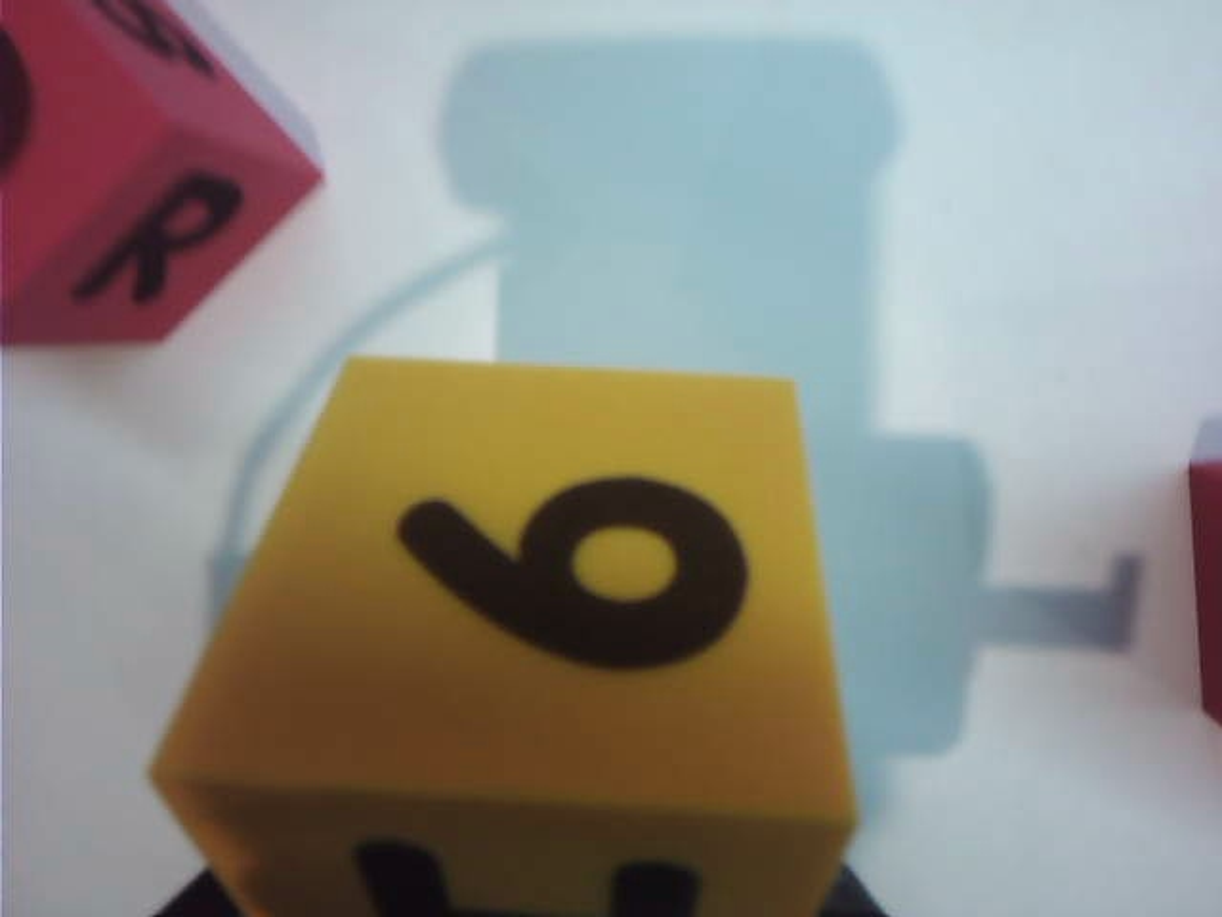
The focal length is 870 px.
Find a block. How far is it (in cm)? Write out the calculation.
Pixel: (520, 654)
Opposite edges: (212, 638), (829, 638)
Size in the image = 829 - 212 = 617 px
Actual size: about 4.7 cm
Depth = focal length * actual size / size in the image = 870 * 4.7 / 617 = 6.6 cm
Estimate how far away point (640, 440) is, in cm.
8.3
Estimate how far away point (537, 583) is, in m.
0.070
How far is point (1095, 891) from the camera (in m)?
0.175
